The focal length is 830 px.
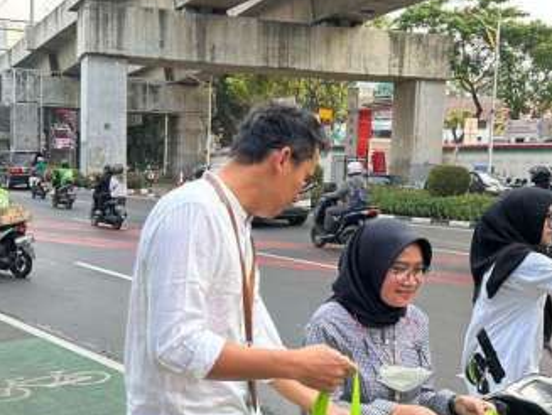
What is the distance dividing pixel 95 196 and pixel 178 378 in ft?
59.0

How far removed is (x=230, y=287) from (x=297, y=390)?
20.0 inches

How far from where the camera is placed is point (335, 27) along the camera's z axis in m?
27.4

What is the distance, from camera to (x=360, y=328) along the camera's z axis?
266 cm

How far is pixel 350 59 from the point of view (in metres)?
27.9

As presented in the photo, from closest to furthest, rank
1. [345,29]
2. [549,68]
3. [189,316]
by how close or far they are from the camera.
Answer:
[189,316] → [345,29] → [549,68]

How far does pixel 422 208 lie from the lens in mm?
24005

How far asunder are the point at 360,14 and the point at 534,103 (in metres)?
21.0

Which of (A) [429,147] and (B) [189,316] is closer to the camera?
(B) [189,316]

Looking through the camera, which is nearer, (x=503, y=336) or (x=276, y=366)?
(x=276, y=366)

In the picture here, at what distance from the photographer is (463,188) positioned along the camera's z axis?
2512 centimetres

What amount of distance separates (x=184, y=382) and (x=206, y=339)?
8.1 inches

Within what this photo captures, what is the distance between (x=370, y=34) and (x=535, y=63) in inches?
641

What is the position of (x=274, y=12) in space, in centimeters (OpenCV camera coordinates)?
(-7, -660, 2843)

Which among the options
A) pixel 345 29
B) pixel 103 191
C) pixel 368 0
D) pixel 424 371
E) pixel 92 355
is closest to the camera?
pixel 424 371

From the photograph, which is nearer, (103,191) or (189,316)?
(189,316)

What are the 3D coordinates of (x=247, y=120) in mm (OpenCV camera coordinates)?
(-77, -230, 2208)

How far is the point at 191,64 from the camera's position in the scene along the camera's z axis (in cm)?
2689

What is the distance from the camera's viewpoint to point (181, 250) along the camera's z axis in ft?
6.42

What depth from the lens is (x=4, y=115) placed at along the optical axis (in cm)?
6363

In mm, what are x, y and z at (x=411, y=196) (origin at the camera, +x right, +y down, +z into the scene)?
(4026, -318, 25028)

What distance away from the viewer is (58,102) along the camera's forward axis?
48.0 meters

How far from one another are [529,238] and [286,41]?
2370cm
